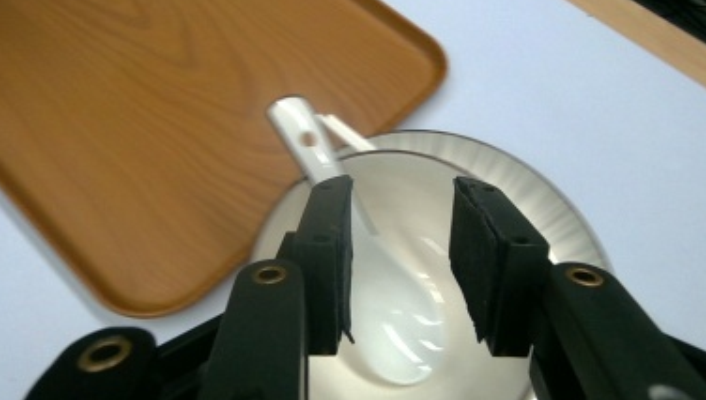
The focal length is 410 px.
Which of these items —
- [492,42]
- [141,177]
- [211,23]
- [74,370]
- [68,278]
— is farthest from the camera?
[492,42]

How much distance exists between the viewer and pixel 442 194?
0.188 meters

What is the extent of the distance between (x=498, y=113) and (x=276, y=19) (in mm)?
176

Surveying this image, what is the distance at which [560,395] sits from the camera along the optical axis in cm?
6.5

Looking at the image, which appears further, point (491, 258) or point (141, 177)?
point (141, 177)

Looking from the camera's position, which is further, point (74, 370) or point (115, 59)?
point (115, 59)

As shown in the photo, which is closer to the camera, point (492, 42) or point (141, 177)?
point (141, 177)

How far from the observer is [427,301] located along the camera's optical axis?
189 millimetres

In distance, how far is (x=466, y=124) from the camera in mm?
280

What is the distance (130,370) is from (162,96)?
242mm

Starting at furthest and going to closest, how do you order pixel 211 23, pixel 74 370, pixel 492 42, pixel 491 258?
pixel 492 42, pixel 211 23, pixel 491 258, pixel 74 370

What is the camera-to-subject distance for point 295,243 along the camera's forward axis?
0.075m

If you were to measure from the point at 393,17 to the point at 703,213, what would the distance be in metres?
0.259

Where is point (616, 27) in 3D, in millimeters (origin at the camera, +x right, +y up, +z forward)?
(234, 153, 349)

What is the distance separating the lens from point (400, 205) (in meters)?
0.195

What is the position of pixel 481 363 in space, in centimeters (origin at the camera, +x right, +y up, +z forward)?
(5.7, -7.2, 17.9)

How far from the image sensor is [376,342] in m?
0.181

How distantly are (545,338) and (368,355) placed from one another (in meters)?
0.120

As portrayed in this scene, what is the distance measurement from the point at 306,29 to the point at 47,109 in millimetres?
173

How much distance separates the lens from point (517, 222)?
0.080 metres

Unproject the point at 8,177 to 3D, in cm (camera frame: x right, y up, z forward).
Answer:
(-18.8, 1.2, 22.8)

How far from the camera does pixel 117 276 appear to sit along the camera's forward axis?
0.210 m

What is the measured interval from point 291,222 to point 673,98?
334 mm
